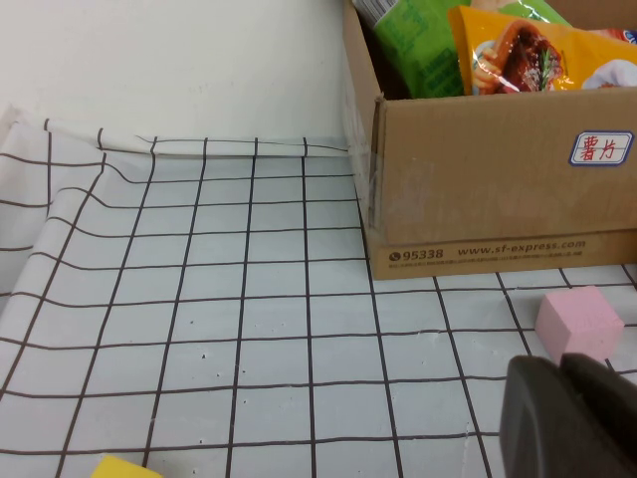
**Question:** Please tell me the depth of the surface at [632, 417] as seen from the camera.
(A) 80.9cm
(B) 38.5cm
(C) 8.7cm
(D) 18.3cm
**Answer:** C

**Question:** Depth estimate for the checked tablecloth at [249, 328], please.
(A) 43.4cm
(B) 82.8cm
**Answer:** A

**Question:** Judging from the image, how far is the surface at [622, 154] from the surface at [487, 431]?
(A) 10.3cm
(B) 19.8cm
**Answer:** B

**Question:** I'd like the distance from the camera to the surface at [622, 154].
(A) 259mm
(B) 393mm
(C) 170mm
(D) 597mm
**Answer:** B

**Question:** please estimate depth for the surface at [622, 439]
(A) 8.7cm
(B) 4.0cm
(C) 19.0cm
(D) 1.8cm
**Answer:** A

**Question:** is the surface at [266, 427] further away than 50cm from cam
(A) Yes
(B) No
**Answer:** B

